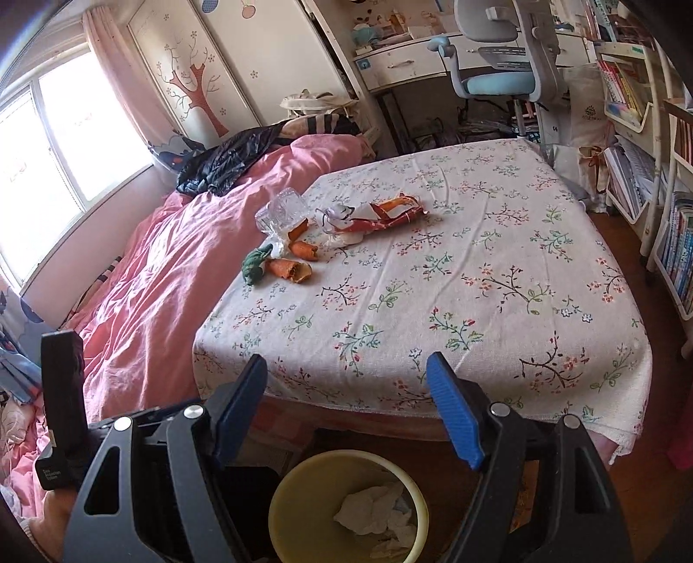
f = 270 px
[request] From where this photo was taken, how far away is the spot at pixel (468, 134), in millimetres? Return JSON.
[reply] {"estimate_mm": 1243}
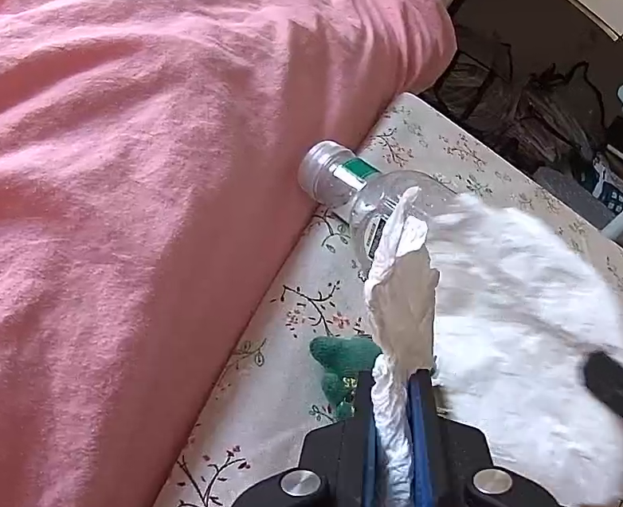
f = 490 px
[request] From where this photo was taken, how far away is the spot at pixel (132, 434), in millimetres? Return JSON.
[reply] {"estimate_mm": 170}
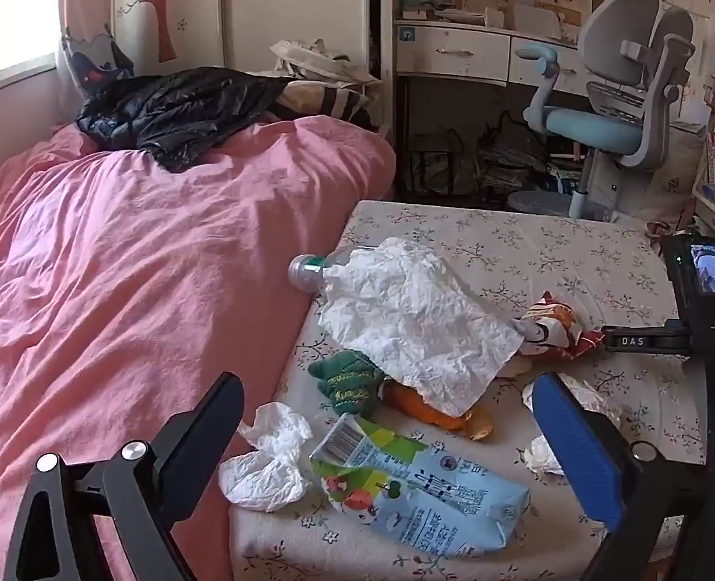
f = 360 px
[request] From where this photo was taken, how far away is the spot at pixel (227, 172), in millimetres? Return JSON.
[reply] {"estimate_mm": 549}
